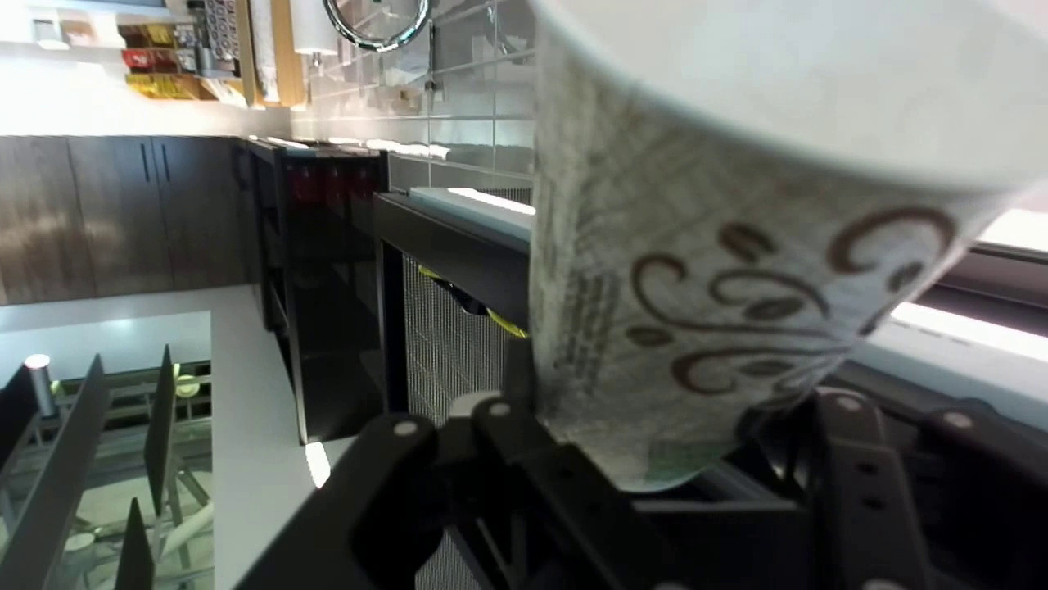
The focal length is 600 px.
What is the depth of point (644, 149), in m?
0.074
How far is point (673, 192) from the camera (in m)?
0.075
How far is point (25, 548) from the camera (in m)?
1.981
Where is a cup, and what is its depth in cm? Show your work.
Pixel: (704, 279)
Edges: (531, 245), (968, 245)
Apparent span = 968 - 531 = 437 px
Actual span ~ 6.5 cm
Distance from the camera = focal length * actual span / apparent span = 600 * 6.5 / 437 = 8.9 cm
